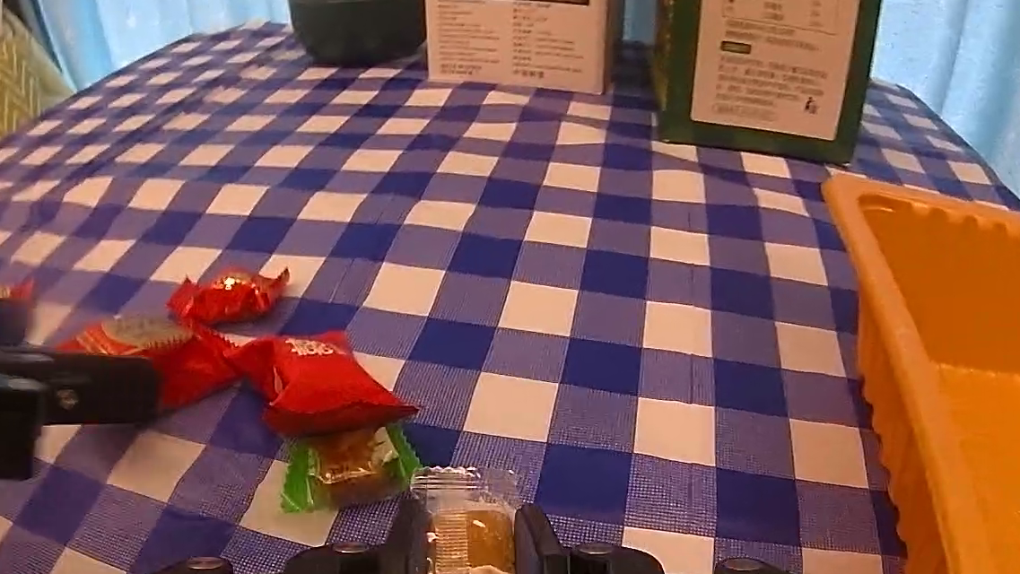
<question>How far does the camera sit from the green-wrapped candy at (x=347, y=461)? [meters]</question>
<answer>Roughly 0.195 m.</answer>
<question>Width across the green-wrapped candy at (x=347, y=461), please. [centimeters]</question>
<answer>I'd say 2.2 cm.</answer>
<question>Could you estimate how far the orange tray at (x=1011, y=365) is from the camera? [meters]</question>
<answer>The depth is 0.221 m.</answer>
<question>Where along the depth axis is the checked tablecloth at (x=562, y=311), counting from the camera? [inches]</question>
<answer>I'd say 10.4 in.</answer>
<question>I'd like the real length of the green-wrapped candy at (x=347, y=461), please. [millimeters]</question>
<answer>Somewhere around 41 mm.</answer>
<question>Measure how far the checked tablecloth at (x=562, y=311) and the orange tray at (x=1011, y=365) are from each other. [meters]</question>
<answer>They're about 0.203 m apart.</answer>
